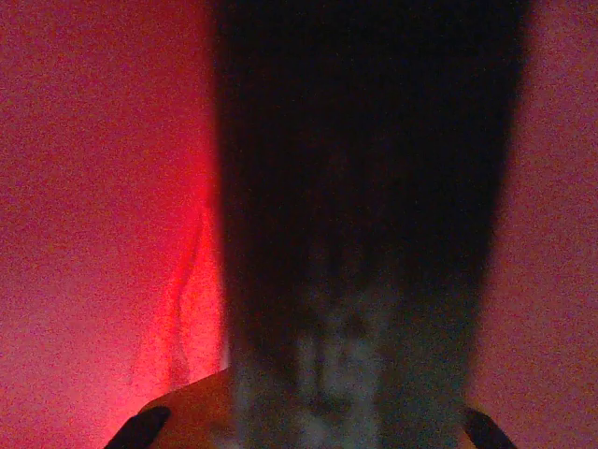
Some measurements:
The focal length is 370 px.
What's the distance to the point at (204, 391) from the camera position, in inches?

2.7 in.

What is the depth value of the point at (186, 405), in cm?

6.3 cm.

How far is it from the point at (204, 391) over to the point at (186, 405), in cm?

0.5 cm.

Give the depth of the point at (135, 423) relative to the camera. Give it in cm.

5.9 cm.

